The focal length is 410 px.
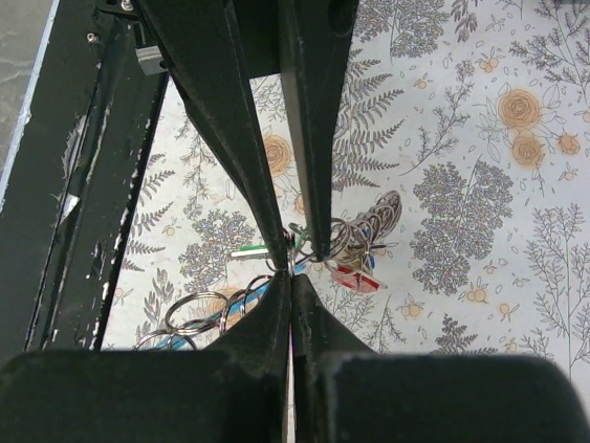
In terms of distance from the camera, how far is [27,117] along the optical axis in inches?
15.66

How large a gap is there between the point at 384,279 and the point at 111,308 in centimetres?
24.9

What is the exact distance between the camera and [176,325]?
367 mm

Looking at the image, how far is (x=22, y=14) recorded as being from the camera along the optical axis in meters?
0.415

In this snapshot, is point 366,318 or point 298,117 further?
point 366,318

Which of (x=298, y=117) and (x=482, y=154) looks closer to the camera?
(x=298, y=117)

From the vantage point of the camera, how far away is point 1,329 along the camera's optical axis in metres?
0.368

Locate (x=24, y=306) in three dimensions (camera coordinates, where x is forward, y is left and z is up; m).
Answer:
(0.370, 0.248, -0.078)

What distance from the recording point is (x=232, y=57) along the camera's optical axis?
0.105 meters

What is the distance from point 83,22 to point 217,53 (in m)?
0.394

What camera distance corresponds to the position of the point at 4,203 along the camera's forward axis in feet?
1.263

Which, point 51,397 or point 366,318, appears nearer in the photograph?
point 51,397

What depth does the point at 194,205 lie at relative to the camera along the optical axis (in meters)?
0.383

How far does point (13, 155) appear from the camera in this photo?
39.3 centimetres

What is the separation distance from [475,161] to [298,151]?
11.74 inches

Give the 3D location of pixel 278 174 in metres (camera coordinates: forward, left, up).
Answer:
(0.385, 0.016, 0.044)

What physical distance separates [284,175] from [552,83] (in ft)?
0.883
